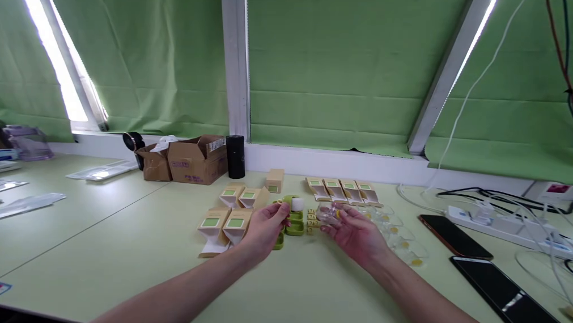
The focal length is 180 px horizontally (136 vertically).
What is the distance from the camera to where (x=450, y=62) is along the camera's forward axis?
56.4 centimetres

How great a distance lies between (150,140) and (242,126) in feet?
1.43

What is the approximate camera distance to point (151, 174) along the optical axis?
684mm

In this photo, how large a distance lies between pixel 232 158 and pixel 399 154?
2.229ft

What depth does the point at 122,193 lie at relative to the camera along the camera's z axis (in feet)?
1.99

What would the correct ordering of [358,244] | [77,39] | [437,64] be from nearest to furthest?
[358,244]
[437,64]
[77,39]

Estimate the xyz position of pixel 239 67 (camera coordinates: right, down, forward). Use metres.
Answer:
(-0.178, -0.471, 0.647)

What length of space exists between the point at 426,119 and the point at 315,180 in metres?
0.54

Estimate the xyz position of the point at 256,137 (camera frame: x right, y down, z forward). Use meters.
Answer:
(-0.143, -0.156, 0.847)

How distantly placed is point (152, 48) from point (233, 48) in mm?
348

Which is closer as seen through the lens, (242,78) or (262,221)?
(262,221)

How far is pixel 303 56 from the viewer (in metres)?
0.64

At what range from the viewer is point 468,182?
0.75 meters

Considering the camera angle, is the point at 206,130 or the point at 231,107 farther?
the point at 206,130

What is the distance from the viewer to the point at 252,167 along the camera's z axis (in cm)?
79.5

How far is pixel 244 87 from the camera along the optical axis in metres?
0.69

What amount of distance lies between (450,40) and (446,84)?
0.597 ft

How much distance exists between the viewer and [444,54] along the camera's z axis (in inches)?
22.70

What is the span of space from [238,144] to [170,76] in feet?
1.61

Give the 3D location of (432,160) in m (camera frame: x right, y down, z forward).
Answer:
(0.565, -0.010, 0.708)

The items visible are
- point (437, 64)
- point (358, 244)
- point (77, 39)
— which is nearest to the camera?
point (358, 244)

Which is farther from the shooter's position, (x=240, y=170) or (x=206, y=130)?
(x=206, y=130)

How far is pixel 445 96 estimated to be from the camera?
0.63m
